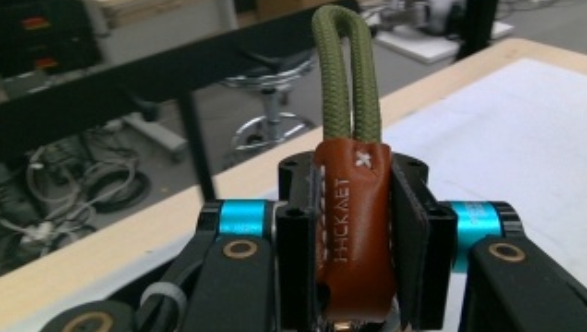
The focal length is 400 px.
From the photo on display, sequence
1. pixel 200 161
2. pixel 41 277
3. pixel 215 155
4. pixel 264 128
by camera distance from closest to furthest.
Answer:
pixel 200 161
pixel 41 277
pixel 264 128
pixel 215 155

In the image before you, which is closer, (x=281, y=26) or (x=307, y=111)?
(x=281, y=26)

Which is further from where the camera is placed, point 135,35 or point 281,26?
point 135,35

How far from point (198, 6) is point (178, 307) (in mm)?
2029

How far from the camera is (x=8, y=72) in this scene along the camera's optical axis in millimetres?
2431

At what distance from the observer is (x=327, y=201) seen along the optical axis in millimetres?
90

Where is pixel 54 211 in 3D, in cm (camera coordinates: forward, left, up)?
(146.6, 85.7, -16.3)

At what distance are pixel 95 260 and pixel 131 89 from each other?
24.5cm

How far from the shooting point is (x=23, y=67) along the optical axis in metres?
2.456

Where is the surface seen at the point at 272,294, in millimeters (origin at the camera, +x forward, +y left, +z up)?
(62, 3, -20)

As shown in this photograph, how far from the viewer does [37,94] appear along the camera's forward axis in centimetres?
18.1

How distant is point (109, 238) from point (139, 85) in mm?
250

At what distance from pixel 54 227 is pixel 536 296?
1.604 meters

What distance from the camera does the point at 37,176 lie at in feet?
5.307

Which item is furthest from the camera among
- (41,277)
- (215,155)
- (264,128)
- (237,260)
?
(215,155)

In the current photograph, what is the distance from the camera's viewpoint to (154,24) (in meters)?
1.815

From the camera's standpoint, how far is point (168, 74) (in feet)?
0.693

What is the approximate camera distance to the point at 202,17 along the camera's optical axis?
193.0cm

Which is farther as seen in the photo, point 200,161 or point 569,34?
point 569,34

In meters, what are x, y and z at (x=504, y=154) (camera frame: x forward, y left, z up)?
(0.425, -0.230, 0.013)

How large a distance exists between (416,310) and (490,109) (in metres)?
0.486

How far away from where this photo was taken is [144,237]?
0.399 metres

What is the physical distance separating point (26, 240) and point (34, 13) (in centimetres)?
164.4
